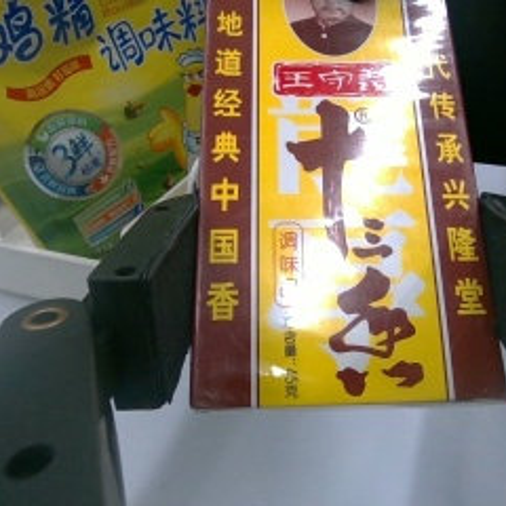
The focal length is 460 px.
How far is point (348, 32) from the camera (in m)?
0.102
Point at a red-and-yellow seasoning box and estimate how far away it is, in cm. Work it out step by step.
Pixel: (344, 317)
Edges: (201, 204), (475, 204)
Apparent size = 475 - 201 = 274 px
Actual size ≈ 5.2 cm
Depth = focal length × actual size / apparent size = 460 × 5.2 / 274 = 8.7 cm
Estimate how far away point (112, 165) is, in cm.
22.3
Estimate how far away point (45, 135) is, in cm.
19.9
